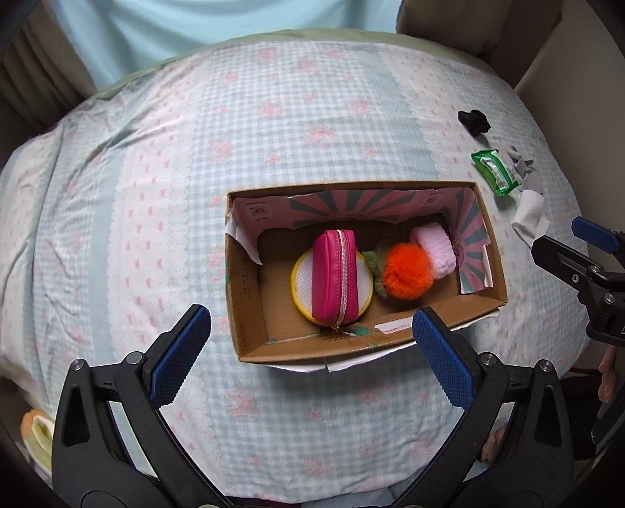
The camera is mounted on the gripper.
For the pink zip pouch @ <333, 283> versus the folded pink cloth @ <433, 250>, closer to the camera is the pink zip pouch.
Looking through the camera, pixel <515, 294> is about 314 millimeters away.
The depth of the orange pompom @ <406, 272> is 271 millimeters.
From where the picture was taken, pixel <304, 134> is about 378 millimeters away.
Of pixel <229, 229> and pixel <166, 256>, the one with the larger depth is pixel <166, 256>.
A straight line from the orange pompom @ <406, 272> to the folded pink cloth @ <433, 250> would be 57 millimeters long.
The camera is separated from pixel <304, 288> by 291 millimeters.
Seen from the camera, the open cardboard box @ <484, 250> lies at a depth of 252 millimeters.
